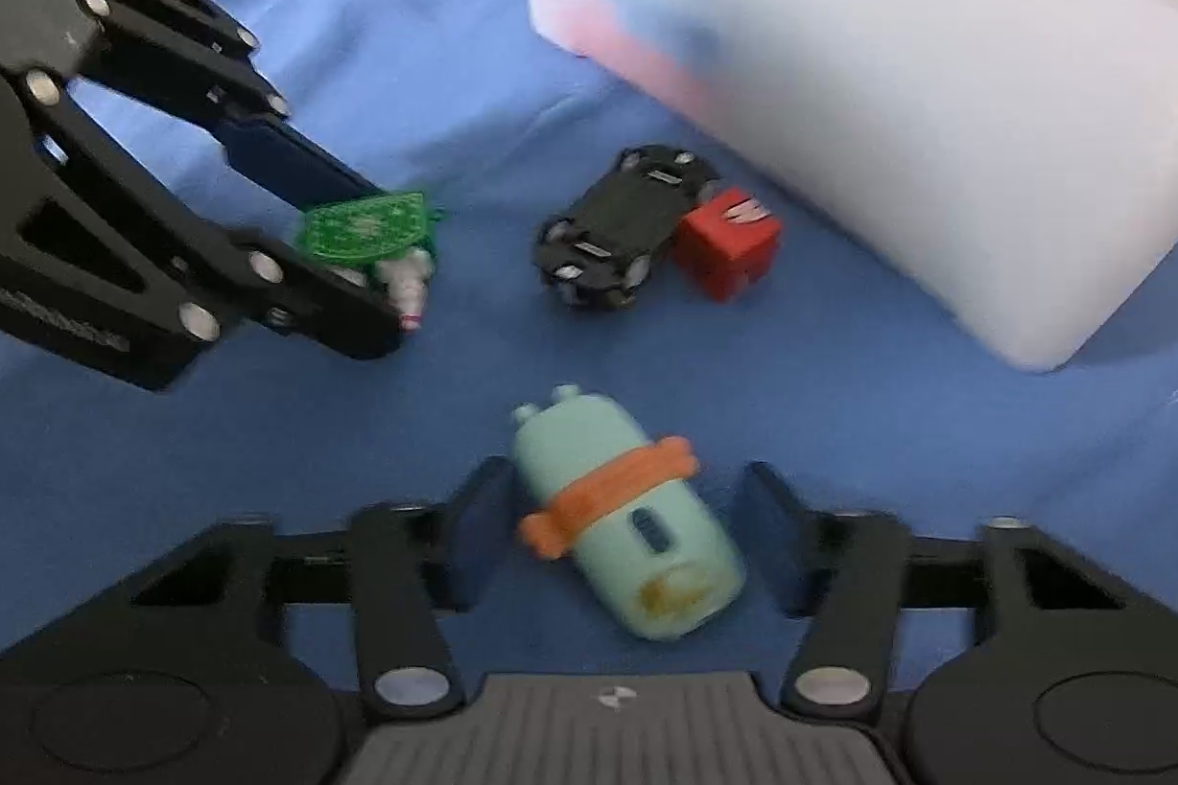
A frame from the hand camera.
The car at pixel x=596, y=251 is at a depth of 18 centimeters.
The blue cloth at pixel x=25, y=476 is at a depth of 15 centimeters.
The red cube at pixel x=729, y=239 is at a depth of 18 centimeters.
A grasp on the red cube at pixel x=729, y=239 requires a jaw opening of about 3 centimeters.
